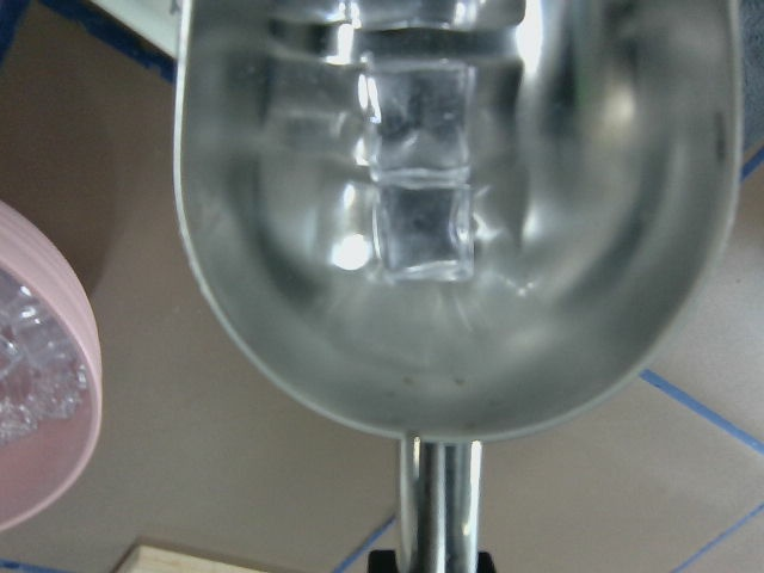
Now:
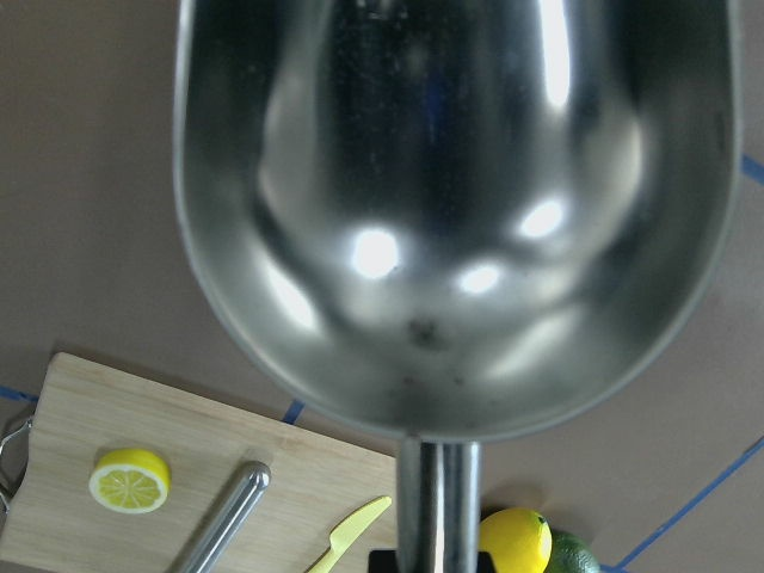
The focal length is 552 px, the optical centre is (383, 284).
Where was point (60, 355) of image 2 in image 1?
[141, 548]
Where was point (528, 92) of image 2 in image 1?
out of view
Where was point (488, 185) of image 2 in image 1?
out of view
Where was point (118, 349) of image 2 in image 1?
[195, 540]
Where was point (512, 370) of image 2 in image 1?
moved
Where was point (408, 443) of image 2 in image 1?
moved
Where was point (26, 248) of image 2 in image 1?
[138, 472]
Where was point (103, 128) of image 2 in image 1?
[239, 390]
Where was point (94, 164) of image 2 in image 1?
[223, 414]
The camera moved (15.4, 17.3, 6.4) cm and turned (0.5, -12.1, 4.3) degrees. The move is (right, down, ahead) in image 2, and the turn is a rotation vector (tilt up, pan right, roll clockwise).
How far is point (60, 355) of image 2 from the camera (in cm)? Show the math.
Same point in image 1: (141, 548)
Lens distortion: small
With the camera's turn undone = (141, 548) rotated by (-0.5, 12.1, -4.3) degrees = (288, 550)
Shift in x = 288 - 60 = 228 px
Pixels from centre = 288 - 383 = -95 px
Depth = (focal length · move right - pixels from centre · move ahead) / shift = (552 · 15.4 - (-95) · 6.4) / 228 = (8500.8 - (-608)) / 228 = 9108.8 / 228 = 40.0 cm
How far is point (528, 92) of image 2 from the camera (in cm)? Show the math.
Same point in image 1: out of view, so can't triangulate
Depth ≈ 12.8 cm
